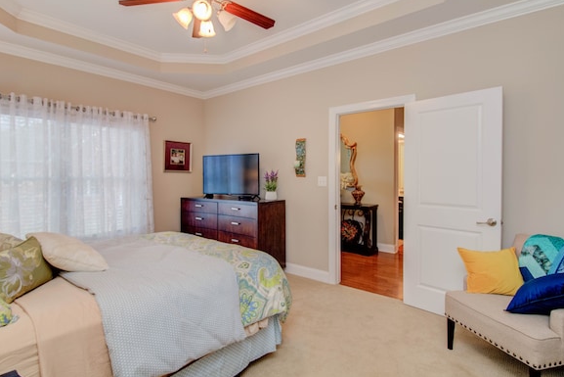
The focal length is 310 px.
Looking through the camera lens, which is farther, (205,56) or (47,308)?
(205,56)

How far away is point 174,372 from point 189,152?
12.0 ft

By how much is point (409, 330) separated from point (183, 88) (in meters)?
4.24

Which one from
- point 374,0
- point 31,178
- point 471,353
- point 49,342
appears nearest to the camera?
point 49,342

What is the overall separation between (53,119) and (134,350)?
307 cm

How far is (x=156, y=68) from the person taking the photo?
3.90 meters

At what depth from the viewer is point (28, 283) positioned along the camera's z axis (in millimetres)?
1517

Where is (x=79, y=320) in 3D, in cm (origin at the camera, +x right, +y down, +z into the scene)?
(-85, 55, 131)

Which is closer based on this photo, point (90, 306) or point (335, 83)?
point (90, 306)

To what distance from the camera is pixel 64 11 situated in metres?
2.83

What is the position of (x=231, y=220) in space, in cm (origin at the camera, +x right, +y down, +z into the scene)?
(-64, 41, 391)

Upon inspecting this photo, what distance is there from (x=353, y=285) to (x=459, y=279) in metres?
1.20

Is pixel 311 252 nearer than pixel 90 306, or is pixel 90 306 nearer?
pixel 90 306

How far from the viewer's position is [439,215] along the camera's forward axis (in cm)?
281

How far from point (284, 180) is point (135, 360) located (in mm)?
2910

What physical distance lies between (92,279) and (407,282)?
2.67m

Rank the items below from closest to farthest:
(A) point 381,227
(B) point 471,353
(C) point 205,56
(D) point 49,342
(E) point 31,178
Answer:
(D) point 49,342, (B) point 471,353, (E) point 31,178, (C) point 205,56, (A) point 381,227

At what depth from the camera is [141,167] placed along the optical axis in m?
4.10

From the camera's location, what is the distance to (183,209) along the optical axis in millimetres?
4583

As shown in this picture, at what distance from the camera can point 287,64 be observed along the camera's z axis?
3696mm

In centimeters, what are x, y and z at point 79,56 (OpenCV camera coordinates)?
(-226, -147, 340)

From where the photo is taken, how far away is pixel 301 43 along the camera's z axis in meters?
3.26

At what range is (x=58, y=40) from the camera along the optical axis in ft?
10.1
